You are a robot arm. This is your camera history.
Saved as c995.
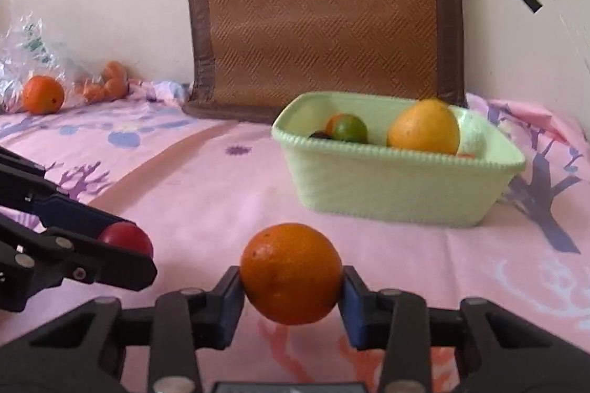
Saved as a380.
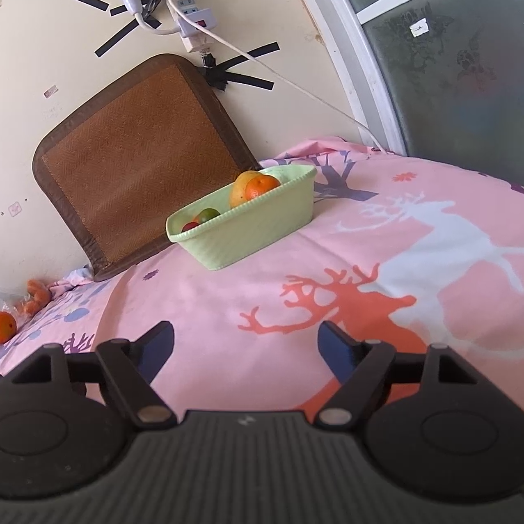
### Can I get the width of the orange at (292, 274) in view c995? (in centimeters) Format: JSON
{"answer_cm": 3.3}

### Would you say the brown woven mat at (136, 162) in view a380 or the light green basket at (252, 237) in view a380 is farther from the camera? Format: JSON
{"answer": "brown woven mat"}

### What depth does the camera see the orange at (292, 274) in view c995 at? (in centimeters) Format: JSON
{"answer_cm": 12.0}

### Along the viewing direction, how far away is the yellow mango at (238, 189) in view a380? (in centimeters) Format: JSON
{"answer_cm": 37.3}

